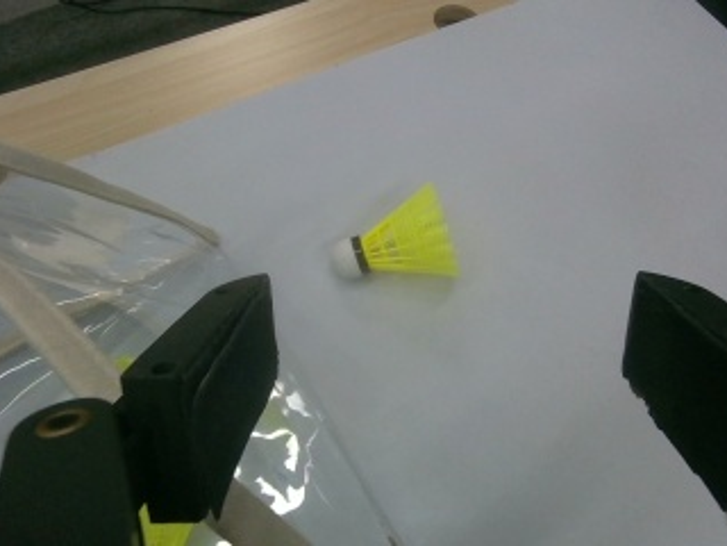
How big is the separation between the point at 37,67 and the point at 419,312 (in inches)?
52.46

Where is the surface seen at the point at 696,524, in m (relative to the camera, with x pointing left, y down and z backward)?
(-0.208, 0.158, -0.291)

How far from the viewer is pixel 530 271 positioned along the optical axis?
1.158 ft

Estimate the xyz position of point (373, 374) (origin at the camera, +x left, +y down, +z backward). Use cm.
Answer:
(-0.7, 6.4, -31.5)

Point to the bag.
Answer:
(60, 299)

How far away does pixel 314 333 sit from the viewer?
12.70 inches

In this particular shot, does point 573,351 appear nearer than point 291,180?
Yes

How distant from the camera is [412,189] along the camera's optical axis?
37.3cm

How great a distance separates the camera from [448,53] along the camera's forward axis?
43.3 cm

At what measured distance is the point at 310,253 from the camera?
345mm

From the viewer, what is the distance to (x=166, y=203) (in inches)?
13.83

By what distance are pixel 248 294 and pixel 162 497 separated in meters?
0.03

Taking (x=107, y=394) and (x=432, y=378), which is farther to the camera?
(x=432, y=378)

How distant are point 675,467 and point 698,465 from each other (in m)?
0.29

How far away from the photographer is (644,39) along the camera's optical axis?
1.530 ft

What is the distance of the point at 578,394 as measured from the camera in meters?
0.32

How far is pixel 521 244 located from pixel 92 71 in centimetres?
37.1

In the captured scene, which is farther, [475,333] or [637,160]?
[637,160]
